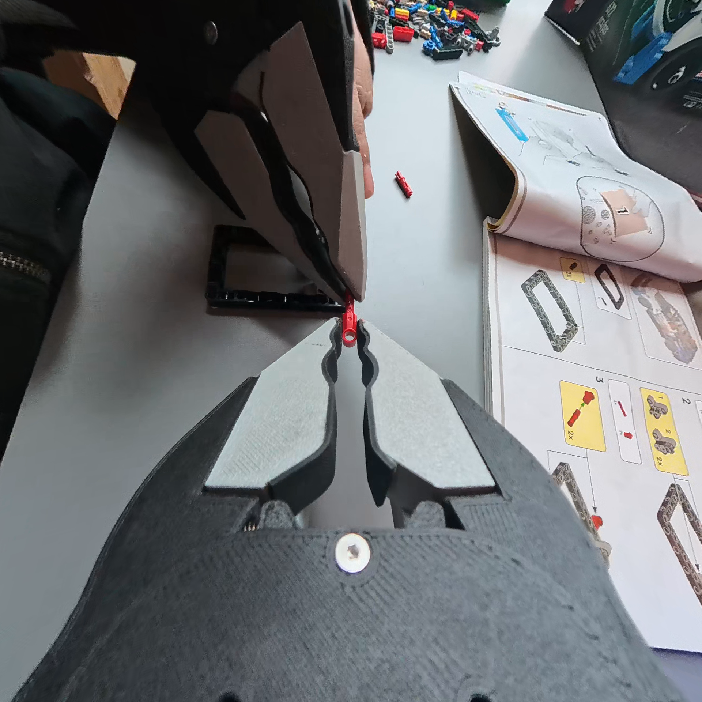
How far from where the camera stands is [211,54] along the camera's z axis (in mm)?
113

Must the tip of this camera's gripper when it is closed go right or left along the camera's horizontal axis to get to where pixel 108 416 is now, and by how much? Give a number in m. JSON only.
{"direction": "left", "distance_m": 0.120}

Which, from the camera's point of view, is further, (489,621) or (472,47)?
(472,47)

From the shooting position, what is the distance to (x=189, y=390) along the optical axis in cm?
15.8

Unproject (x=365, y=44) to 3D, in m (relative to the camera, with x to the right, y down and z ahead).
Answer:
(0.008, -0.166, 0.160)

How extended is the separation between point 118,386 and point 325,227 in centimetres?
13.3

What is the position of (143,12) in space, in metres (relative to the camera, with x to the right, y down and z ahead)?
(-0.080, -0.130, 0.113)

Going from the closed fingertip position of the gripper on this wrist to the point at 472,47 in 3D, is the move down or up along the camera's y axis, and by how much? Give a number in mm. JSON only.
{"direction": "up", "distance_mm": 334}

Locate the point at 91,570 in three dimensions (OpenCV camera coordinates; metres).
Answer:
(-0.110, 0.093, 0.125)

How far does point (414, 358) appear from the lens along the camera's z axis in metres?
0.11

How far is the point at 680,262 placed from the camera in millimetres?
238

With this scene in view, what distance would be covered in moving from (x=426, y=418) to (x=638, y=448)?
0.21 meters

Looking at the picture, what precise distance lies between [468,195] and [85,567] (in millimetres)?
341

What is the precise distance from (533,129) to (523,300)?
0.21 meters

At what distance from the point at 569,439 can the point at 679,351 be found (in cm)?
14.2

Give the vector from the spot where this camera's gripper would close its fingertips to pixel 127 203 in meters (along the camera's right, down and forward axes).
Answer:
(-0.144, -0.081, 0.037)

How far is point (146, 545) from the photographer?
0.177 feet

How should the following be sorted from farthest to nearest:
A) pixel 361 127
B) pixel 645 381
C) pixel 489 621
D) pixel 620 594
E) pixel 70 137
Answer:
pixel 645 381
pixel 70 137
pixel 620 594
pixel 361 127
pixel 489 621

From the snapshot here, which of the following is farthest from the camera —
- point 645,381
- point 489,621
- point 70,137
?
point 645,381

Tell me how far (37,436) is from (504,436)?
0.646ft

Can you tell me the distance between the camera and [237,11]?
0.338 ft

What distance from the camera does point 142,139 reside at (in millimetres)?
209

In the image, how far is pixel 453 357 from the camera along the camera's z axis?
198mm

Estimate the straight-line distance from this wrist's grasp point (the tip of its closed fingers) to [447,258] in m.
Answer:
0.12

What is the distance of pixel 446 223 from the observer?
24.1 centimetres

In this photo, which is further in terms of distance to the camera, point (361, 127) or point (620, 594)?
point (620, 594)

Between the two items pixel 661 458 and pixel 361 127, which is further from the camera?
pixel 661 458
